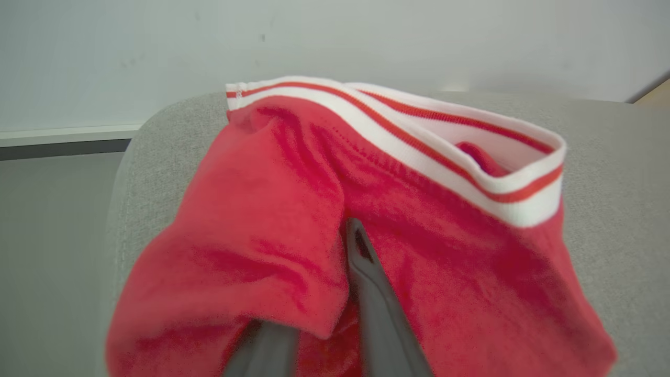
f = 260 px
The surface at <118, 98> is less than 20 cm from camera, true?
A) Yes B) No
B)
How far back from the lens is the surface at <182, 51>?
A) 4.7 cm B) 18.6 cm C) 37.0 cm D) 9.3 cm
C)
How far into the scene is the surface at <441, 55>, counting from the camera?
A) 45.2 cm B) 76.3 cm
A)
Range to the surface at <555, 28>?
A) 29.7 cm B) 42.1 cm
B)
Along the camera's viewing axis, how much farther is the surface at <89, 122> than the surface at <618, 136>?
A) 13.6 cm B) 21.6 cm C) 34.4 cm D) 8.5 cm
B)
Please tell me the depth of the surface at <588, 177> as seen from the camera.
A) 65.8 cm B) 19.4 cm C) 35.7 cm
B)
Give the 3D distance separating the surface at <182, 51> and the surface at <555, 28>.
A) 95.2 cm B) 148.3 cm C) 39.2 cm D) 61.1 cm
D)
